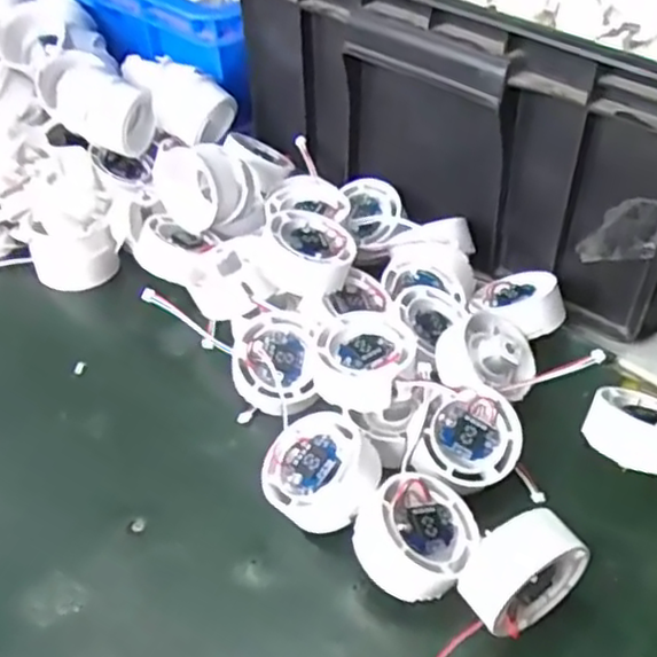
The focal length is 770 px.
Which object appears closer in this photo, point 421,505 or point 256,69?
point 421,505

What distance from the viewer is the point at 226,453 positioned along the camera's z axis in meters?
0.42

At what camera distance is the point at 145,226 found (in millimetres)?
517

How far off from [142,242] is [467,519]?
0.29 meters

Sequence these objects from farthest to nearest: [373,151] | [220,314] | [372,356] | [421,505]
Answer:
[373,151] > [220,314] > [372,356] > [421,505]

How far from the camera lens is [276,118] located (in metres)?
0.60

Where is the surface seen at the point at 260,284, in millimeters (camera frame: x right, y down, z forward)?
(-41, -26, 472)

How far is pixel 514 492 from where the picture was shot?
0.39 m

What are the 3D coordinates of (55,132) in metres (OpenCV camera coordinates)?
(-0.214, -0.153, 0.626)

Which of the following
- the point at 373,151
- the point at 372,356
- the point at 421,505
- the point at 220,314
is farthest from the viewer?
the point at 373,151

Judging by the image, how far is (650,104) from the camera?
384mm

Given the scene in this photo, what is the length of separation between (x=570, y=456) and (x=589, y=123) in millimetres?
181

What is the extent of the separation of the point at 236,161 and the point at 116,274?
119 millimetres

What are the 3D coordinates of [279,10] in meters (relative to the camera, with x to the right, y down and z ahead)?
(-0.033, -0.212, 0.530)

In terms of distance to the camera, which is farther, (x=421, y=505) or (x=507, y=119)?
(x=507, y=119)

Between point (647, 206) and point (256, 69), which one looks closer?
point (647, 206)

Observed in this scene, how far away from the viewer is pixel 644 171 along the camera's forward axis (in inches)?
16.05

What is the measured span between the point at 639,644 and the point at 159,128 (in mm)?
473

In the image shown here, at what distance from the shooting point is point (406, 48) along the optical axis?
46.2cm

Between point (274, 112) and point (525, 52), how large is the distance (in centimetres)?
23.4

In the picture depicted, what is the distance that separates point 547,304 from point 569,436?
0.08 m

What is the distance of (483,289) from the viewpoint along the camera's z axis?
0.49m

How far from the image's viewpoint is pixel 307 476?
0.38m
